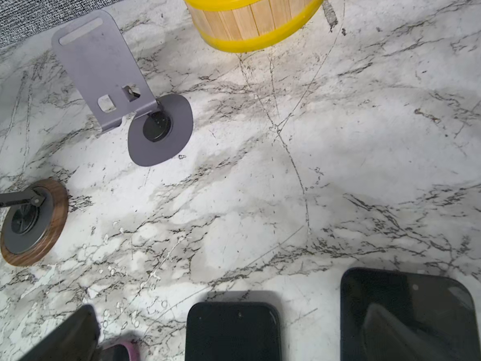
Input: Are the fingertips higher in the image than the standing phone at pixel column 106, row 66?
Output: No.
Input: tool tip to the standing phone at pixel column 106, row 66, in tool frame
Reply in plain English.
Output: Roughly 11.0 cm to the left, 5.6 cm up and 18.0 cm forward.
